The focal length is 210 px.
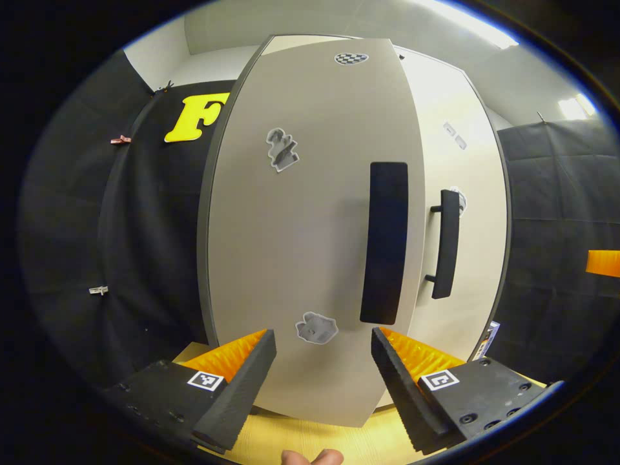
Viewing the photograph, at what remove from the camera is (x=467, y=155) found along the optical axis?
0.255 m

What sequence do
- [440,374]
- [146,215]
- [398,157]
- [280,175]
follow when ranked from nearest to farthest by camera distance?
1. [440,374]
2. [398,157]
3. [280,175]
4. [146,215]

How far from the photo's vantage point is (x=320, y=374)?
0.647ft

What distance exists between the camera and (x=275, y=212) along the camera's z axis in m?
0.216

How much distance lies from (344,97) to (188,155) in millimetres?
790

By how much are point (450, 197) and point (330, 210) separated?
130mm

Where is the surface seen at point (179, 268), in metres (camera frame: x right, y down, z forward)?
(-0.535, 0.165, 0.714)

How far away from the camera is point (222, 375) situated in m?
0.074

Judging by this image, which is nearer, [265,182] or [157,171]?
[265,182]

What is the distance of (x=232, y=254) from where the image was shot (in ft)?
0.793

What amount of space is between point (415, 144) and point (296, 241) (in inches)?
6.10

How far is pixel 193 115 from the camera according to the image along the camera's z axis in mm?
713

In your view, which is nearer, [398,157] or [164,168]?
[398,157]

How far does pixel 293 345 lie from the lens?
20.9cm

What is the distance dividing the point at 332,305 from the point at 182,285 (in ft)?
2.564

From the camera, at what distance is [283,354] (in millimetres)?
215

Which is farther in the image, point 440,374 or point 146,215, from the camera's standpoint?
point 146,215

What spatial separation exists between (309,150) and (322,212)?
76mm

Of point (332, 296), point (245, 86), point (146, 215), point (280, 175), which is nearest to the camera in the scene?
point (332, 296)

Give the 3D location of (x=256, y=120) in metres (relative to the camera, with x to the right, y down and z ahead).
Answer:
(-0.074, -0.169, 0.231)

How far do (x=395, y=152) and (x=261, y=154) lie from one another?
0.151 m

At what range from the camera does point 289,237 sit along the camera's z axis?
20.9cm

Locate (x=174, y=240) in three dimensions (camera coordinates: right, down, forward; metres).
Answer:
(-0.552, 0.034, 0.707)
